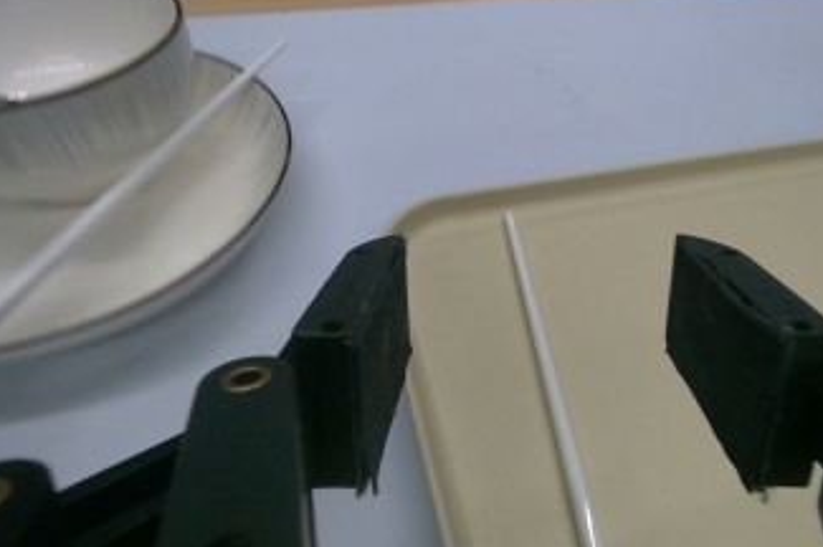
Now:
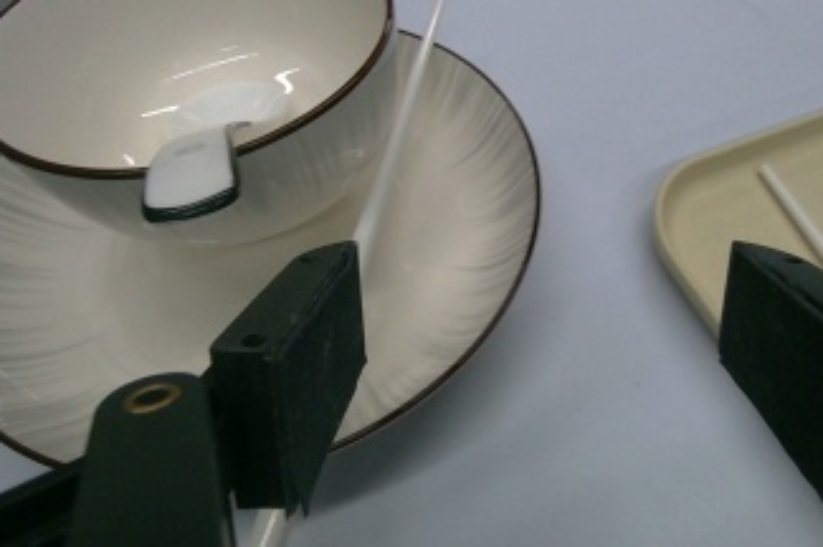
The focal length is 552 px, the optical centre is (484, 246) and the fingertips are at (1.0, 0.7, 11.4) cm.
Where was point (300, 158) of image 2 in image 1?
[45, 131]
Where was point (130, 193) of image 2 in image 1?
out of view
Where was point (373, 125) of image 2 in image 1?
[133, 120]
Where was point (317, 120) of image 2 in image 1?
[65, 101]
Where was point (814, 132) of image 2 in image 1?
[563, 193]
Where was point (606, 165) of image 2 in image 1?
[381, 195]
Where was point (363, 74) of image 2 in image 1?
[128, 68]
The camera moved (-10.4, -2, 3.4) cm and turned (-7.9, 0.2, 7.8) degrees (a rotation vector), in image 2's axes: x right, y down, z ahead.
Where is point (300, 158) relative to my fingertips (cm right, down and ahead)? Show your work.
Match in image 1: (45, 131)
Lens distortion: small
Without the rotation = (45, 131) rotated by (7.9, -0.2, -7.8) degrees = (11, 113)
Shift in x = 11 - 300 = -289 px
Pixels from centre = 11 - 484 = -473 px
Depth = (focal length * move right - pixels from centre * move ahead) / shift = (552 * (-10.4) - (-473) * 3.4) / (-289) = (-5740.8 - (-1608.2)) / (-289) = -4132.6 / (-289) = 14.3 cm
Right of the camera = (x - centre x) * depth / focal length = (300 - 484) * 14.3 / 552 = -4.8 cm
Down from the camera = (y - centre y) * depth / focal length = (158 - 246) * 14.3 / 552 = -2.3 cm
Offset = (right, down, depth) - fingertips = (-4.8, -2.3, 14.3) - (1.0, 0.7, 11.4) = (-5.8, -3.0, 2.9) cm
Would the fingertips close on that exact spot? no
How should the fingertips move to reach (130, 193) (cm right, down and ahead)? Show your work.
Match in image 1: out of view, so can't triangulate
Depth ~ 12.9 cm
Right of the camera = (x - centre x) * depth / focal length = (130 - 484) * 12.9 / 552 = -8.3 cm
Down from the camera = (y - centre y) * depth / focal length = (193 - 246) * 12.9 / 552 = -1.2 cm
Offset = (right, down, depth) - fingertips = (-8.3, -1.2, 12.9) - (1.0, 0.7, 11.4) = (-9.3, -1.9, 1.5) cm
Would the fingertips close on that exact spot? no
